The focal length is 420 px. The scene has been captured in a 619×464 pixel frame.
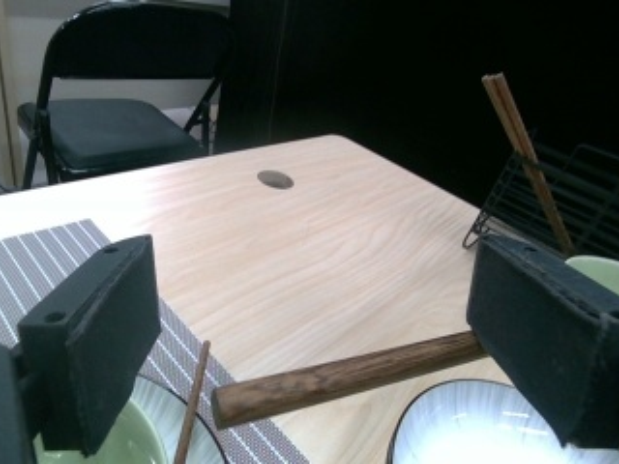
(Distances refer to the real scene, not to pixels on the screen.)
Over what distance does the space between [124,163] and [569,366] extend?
1.044 metres

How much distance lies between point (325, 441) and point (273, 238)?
0.220 metres

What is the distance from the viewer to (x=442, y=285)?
0.458 metres

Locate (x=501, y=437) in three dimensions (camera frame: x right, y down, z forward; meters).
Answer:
(0.129, 0.139, 0.293)

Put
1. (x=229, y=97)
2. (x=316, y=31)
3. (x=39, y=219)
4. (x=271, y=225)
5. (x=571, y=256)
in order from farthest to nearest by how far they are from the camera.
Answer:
(x=229, y=97), (x=316, y=31), (x=571, y=256), (x=271, y=225), (x=39, y=219)

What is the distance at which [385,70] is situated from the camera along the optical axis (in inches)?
50.31

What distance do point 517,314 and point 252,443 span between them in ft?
0.717

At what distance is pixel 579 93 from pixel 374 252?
77.7 cm

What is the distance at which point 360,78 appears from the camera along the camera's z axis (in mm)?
1349

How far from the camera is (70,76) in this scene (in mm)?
794

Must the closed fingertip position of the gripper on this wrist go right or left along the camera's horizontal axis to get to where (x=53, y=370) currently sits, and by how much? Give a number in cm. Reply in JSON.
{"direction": "left", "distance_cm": 3.8}

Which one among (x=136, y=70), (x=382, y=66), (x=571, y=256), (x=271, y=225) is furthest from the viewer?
(x=382, y=66)

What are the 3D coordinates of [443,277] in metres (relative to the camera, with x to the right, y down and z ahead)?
(0.145, 0.050, 0.472)

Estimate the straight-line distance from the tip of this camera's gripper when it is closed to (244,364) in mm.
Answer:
213

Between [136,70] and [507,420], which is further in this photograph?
[136,70]

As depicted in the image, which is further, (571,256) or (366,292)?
(571,256)

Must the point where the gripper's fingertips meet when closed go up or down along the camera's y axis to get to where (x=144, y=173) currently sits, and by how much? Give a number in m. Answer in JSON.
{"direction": "up", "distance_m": 0.077}

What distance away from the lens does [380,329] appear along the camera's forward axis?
37.4cm

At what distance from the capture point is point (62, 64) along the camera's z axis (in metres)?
0.761

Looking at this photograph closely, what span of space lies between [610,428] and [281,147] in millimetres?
608

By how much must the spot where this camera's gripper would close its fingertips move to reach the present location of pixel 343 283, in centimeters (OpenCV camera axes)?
(3.2, 4.2, 29.9)

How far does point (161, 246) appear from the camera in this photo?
1.251ft

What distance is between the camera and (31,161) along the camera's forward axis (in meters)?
0.965

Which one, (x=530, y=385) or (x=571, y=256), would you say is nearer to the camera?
(x=530, y=385)

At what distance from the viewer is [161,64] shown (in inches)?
36.49

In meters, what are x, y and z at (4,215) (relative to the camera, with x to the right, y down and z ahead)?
(-0.276, -0.015, 0.355)

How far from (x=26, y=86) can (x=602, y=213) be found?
5.000 feet
